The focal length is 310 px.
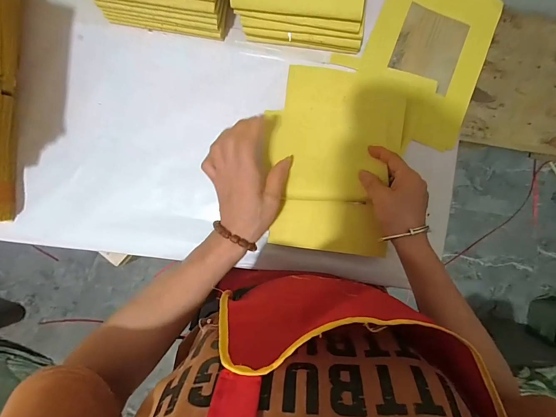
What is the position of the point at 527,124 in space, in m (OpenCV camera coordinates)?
(1.009, -0.340, 1.171)

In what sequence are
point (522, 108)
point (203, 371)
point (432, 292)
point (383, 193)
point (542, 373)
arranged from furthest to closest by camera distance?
1. point (522, 108)
2. point (542, 373)
3. point (383, 193)
4. point (432, 292)
5. point (203, 371)

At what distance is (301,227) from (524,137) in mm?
1288

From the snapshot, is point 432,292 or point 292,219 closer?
point 432,292

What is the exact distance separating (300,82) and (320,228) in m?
0.190

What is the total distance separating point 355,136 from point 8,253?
1.567 meters

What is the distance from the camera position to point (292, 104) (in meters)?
0.402

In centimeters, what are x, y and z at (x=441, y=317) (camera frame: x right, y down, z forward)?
(16.6, 11.0, 30.1)

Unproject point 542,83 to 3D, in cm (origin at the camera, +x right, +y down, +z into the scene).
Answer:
(108.3, -51.2, 117.7)

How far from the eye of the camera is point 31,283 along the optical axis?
4.646 feet

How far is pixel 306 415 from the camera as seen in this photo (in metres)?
0.173

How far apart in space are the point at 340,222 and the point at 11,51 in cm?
46.3

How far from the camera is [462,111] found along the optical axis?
1.358 feet

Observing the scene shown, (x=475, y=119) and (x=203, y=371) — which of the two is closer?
(x=203, y=371)

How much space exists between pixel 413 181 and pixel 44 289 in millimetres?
1587

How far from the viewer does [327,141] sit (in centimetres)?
39.8

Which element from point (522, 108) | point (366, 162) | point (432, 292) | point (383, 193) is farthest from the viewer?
point (522, 108)

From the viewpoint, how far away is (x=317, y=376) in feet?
0.632

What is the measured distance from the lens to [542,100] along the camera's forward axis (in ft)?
3.824

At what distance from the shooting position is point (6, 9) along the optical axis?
419 millimetres

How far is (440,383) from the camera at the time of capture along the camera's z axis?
0.615ft

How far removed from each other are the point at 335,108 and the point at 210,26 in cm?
18.8

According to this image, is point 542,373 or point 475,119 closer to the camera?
point 542,373
